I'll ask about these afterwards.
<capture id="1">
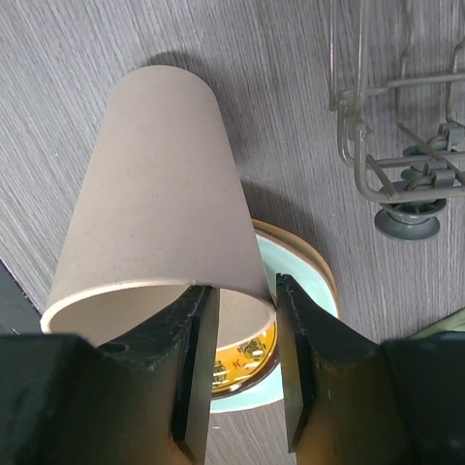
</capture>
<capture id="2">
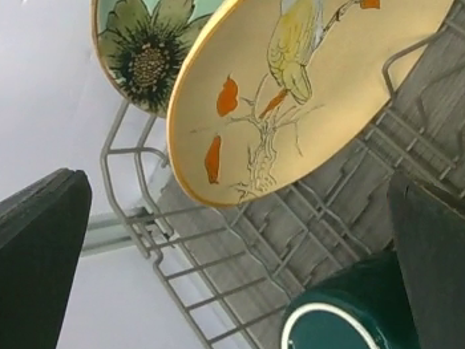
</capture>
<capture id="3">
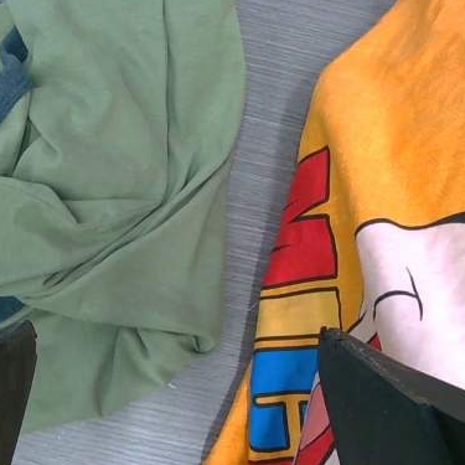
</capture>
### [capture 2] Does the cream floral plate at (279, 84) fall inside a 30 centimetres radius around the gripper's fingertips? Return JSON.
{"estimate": true}

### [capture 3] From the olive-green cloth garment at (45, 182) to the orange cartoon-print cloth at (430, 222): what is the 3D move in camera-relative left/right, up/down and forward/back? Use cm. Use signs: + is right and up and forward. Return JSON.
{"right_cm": 18.1, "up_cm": -2.8, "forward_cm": -5.3}

